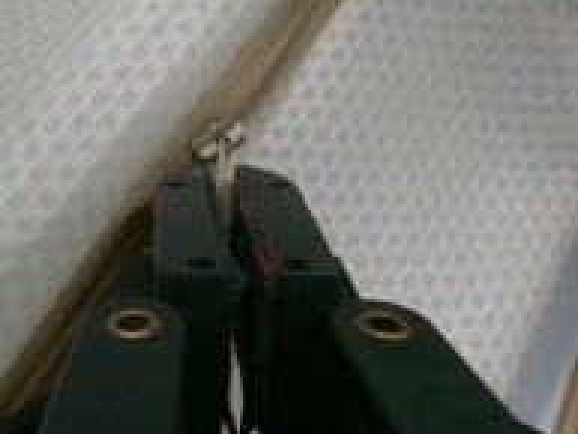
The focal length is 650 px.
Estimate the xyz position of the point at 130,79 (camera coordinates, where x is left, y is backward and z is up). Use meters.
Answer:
(0.028, -0.112, 0.025)

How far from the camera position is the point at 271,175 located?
10.5 cm

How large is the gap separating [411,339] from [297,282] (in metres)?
0.014

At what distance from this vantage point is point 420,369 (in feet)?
0.222

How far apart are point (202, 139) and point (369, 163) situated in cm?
3.6

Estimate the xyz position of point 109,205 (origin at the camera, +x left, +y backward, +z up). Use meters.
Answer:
(0.030, -0.106, 0.002)

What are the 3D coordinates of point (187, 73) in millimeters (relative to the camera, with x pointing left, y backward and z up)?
(18, -114, 26)

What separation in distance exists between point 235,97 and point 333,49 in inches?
1.08

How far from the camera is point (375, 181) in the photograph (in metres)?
0.135

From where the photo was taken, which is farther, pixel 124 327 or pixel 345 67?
pixel 345 67

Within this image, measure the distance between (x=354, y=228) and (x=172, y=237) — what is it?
0.174 feet

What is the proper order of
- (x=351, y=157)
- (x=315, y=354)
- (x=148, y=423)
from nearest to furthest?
1. (x=148, y=423)
2. (x=315, y=354)
3. (x=351, y=157)

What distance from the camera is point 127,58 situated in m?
0.124

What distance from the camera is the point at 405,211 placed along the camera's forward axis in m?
0.138

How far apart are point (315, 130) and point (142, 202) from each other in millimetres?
38

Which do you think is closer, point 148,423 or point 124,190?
point 148,423

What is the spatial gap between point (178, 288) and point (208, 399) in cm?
1.4

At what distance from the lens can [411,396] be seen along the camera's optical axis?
64mm

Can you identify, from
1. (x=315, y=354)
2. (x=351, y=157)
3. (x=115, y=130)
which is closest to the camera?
(x=315, y=354)

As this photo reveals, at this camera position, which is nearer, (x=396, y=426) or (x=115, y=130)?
(x=396, y=426)

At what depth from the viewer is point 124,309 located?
72 millimetres

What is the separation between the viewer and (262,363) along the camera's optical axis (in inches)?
3.21

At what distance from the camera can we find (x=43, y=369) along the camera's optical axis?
0.104m
